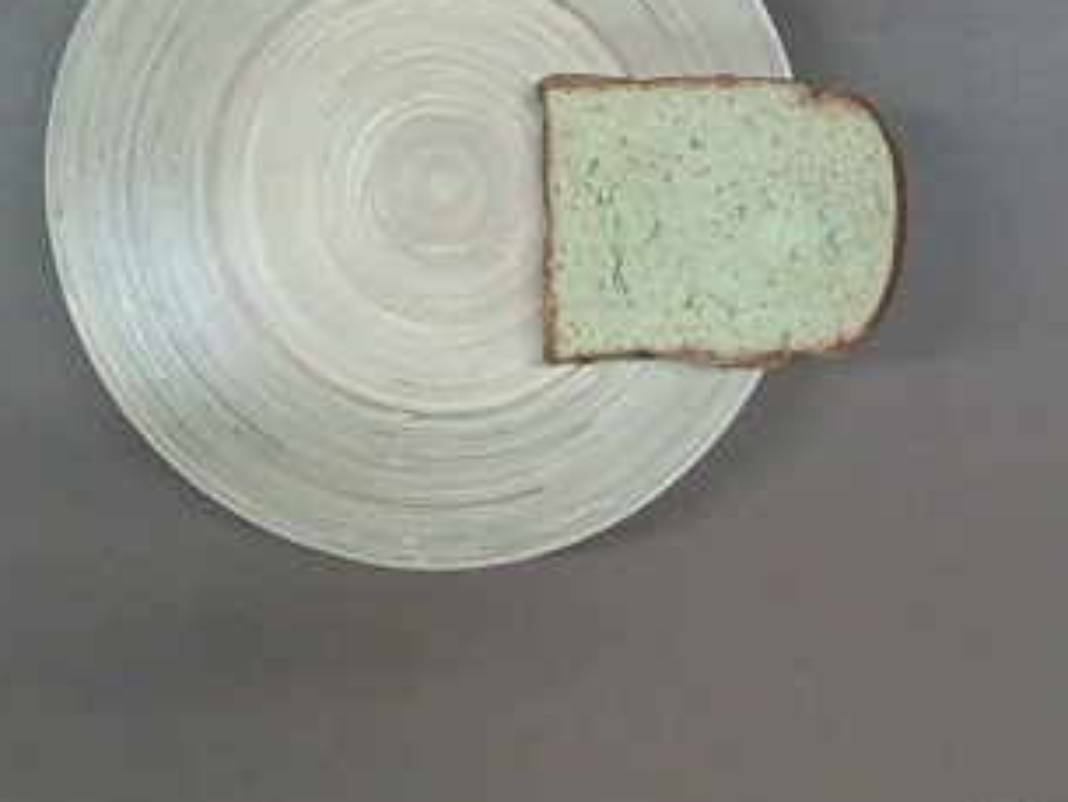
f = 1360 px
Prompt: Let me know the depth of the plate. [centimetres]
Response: 56.0 centimeters, roughly.

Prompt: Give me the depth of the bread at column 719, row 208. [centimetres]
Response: The depth is 52.1 centimeters.

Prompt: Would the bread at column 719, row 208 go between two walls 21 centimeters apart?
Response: Yes.

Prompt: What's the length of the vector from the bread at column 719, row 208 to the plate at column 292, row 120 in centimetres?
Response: Estimated: 18.3 centimeters.

